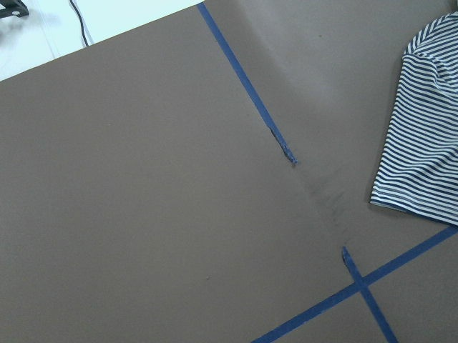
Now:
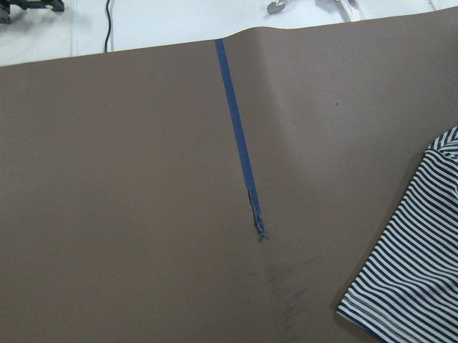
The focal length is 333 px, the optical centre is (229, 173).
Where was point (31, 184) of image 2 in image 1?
[82, 177]
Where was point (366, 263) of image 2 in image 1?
[381, 159]
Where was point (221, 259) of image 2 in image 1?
[267, 189]
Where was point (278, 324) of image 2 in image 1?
[328, 225]
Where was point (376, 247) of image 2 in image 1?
[385, 144]
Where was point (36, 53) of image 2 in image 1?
[18, 63]
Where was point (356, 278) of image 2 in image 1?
[377, 172]
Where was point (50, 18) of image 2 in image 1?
[17, 24]
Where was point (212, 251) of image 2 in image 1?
[258, 185]
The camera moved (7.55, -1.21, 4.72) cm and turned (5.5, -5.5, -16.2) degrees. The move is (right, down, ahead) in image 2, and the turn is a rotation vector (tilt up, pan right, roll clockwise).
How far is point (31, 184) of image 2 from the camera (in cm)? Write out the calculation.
Match in image 1: (82, 177)
Lens distortion: small
Corrected for the turn = (82, 177) rotated by (-5.5, 5.5, 16.2) degrees = (118, 173)
Parallax in x = 118 − 31 = 87 px
Pixels from centre = 118 − 229 = -111 px
Depth = (focal length × move right − pixels from centre × move ahead) ÷ parallax = (333 × 7.55 − (-111) × 4.72) ÷ 87 = (2514.15 − (-523.92)) ÷ 87 = 3038.07 ÷ 87 = 34.9 cm
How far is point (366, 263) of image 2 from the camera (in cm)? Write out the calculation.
Match in image 1: (381, 159)
Lens distortion: small
Corrected for the turn = (381, 159) rotated by (-5.5, 5.5, 16.2) degrees = (415, 241)
Parallax in x = 415 − 366 = 49 px
Pixels from centre = 415 − 229 = 186 px
Depth = (focal length × move right − pixels from centre × move ahead) ÷ parallax = (333 × 7.55 − 186 × 4.72) ÷ 49 = (2514.15 − 877.92) ÷ 49 = 1636.23 ÷ 49 = 33.4 cm
